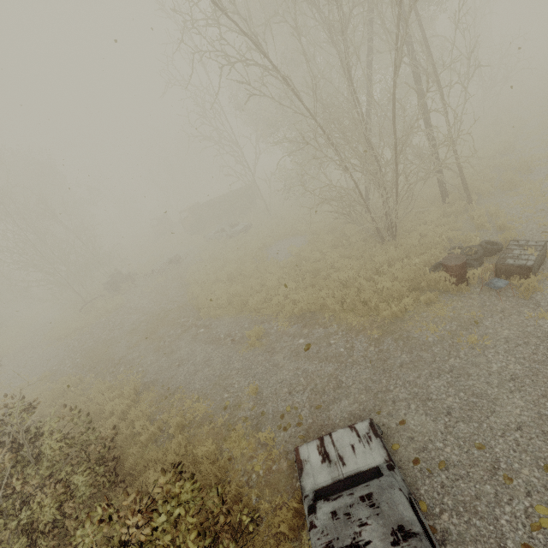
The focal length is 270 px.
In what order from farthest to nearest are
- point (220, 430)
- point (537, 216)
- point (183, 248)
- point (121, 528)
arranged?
1. point (183, 248)
2. point (537, 216)
3. point (220, 430)
4. point (121, 528)

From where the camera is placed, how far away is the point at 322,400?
22.1 ft

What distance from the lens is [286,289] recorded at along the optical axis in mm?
11891

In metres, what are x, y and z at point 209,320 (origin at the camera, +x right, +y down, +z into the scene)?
(-2.90, 2.09, 12.29)

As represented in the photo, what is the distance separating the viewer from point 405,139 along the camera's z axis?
8859mm

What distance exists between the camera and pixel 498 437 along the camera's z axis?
4625 millimetres

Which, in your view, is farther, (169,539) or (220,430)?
(220,430)

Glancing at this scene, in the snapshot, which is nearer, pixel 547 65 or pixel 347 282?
pixel 347 282

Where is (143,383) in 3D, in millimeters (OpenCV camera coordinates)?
(-4855, 4059, 10188)

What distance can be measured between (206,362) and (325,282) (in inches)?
205

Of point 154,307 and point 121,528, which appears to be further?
point 154,307

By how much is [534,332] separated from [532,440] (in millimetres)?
2519

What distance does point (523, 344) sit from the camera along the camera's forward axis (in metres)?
5.78

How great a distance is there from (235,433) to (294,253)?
9310 millimetres

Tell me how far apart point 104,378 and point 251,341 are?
702 cm

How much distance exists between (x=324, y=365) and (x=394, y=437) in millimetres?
2599

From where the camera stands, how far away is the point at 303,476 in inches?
182

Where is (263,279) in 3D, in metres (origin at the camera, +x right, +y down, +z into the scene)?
(-0.50, 0.26, 12.87)

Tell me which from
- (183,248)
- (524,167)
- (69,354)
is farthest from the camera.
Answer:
(183,248)

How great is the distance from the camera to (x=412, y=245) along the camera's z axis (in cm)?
1074

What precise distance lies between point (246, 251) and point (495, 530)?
15187 millimetres

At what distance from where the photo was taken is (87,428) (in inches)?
259

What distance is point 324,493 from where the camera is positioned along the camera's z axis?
4.29 meters
